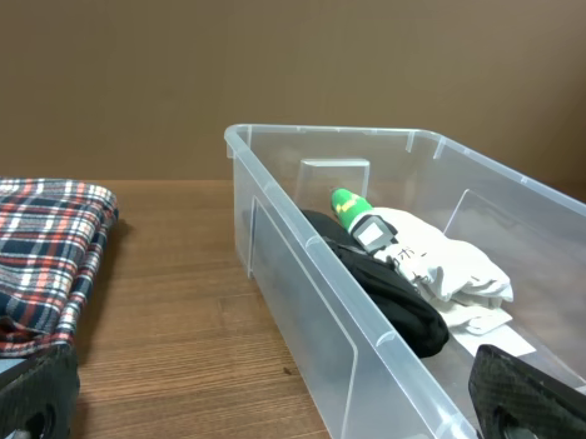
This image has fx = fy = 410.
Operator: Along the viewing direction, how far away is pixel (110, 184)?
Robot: 55.7 centimetres
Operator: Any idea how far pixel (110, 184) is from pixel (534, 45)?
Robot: 69.9 centimetres
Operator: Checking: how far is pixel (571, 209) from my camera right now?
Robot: 35.5 centimetres
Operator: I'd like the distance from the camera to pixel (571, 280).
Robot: 35.7 centimetres
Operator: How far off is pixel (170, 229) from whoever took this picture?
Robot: 47.7 centimetres
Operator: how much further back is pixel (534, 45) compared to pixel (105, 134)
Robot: 13.7 centimetres
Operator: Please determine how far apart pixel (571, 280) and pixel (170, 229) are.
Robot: 40.6 centimetres
